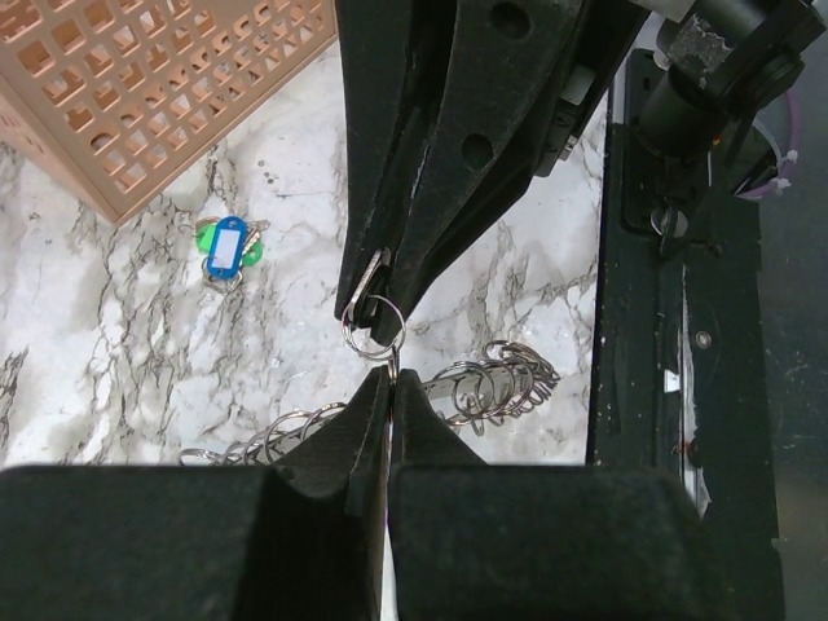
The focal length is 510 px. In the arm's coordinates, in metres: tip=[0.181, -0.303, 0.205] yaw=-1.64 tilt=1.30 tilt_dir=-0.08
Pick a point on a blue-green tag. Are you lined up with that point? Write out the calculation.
Blue-green tag: at (227, 249)
Going straight down, the gripper lands at: (390, 469)
Error right in the image ~ -0.120 m
Error up in the image ~ 0.148 m
Image right, in the arm's axes = (cos(yaw), sin(yaw)) = (cos(-1.64), sin(-1.64)) = (-0.069, -0.998)
Image up, in the arm's axes = (-sin(yaw), cos(yaw)) = (0.998, -0.069)
Move = error right * image right + error up * image up = -0.120 * (-0.069, -0.998) + 0.148 * (0.998, -0.069) = (0.156, 0.110) m
Goal = tip + move = (0.181, -0.303) + (0.156, 0.110) = (0.337, -0.193) m
Distance to move = sqrt(0.156**2 + 0.110**2) = 0.191 m
Lined up (within 0.02 m)? 0.191 >= 0.02, so no
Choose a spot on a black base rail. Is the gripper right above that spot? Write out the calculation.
Black base rail: at (673, 324)
Going straight down, the gripper lands at: (390, 469)
Error right in the image ~ 0.207 m
Error up in the image ~ 0.106 m
Image right, in the arm's axes = (cos(yaw), sin(yaw)) = (cos(-1.64), sin(-1.64)) = (-0.069, -0.998)
Image up, in the arm's axes = (-sin(yaw), cos(yaw)) = (0.998, -0.069)
Move = error right * image right + error up * image up = 0.207 * (-0.069, -0.998) + 0.106 * (0.998, -0.069) = (0.092, -0.214) m
Goal = tip + move = (0.181, -0.303) + (0.092, -0.214) = (0.273, -0.517) m
Distance to move = sqrt(0.092**2 + (-0.214)**2) = 0.233 m
Lined up (within 0.02 m)? 0.233 >= 0.02, so no
